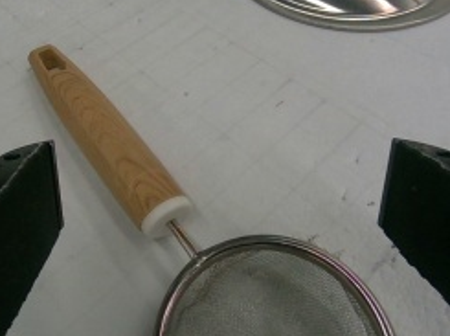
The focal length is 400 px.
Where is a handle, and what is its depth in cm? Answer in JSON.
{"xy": [133, 173], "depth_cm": 14.5}
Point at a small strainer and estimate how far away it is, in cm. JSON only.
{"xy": [265, 305], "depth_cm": 13.4}
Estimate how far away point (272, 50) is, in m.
0.207
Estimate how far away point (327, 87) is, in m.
0.190
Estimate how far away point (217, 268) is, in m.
0.140
